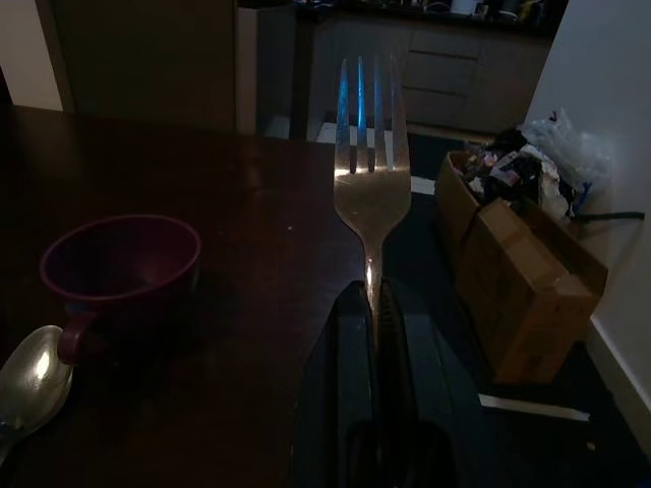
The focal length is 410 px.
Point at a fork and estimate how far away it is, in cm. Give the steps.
Pixel: (371, 192)
Opposite edges: (335, 203), (409, 203)
Apparent size = 409 − 335 = 74 px
Physical size ≈ 2.2 cm
Depth = focal length × physical size ÷ apparent size = 410 × 2.2 ÷ 74 = 12.2 cm
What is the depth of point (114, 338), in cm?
24.1
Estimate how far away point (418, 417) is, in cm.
6.5
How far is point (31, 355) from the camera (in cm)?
22.9
